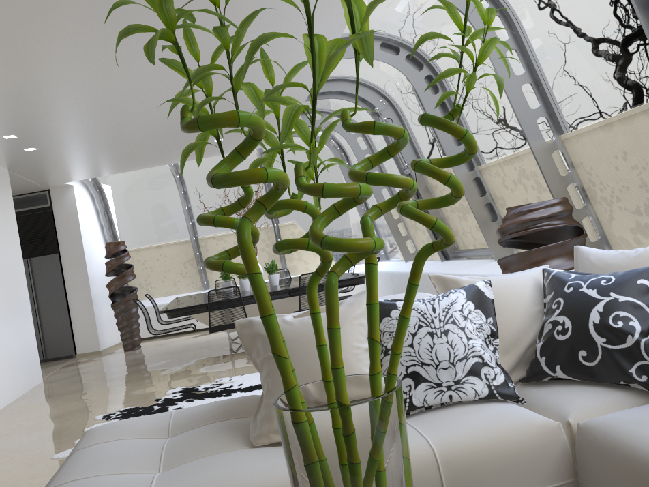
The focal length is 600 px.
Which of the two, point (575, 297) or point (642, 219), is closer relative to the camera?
point (575, 297)

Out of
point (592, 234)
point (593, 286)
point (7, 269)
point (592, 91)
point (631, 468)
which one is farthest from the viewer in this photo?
point (7, 269)

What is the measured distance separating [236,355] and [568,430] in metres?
5.98

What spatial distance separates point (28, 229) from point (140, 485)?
9.48 m

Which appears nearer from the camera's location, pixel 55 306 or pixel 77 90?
pixel 77 90

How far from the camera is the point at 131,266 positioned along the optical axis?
1018 centimetres

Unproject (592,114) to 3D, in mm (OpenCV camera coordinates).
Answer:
(1985, -956, 4479)

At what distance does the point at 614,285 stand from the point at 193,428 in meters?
1.85

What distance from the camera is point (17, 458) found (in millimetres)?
4436

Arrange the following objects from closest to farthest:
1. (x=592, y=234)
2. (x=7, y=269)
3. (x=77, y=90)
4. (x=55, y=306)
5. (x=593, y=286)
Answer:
1. (x=593, y=286)
2. (x=592, y=234)
3. (x=77, y=90)
4. (x=7, y=269)
5. (x=55, y=306)

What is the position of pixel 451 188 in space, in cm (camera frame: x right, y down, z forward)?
(17, -8, 83)

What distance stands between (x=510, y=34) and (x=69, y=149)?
5.45 meters

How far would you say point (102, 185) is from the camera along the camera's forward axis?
11067mm

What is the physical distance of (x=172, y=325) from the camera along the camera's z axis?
1116cm

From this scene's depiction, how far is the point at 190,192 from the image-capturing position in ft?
36.6

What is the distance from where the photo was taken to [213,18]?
4325 millimetres

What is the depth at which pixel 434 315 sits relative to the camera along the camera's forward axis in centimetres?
242

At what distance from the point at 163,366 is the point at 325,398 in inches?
279

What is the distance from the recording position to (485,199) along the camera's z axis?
641cm

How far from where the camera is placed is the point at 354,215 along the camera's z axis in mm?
11233

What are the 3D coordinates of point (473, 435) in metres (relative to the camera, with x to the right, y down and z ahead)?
(0.50, 0.64, 2.01)

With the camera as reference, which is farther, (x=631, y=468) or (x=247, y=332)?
(x=247, y=332)

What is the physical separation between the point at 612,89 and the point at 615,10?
55 centimetres
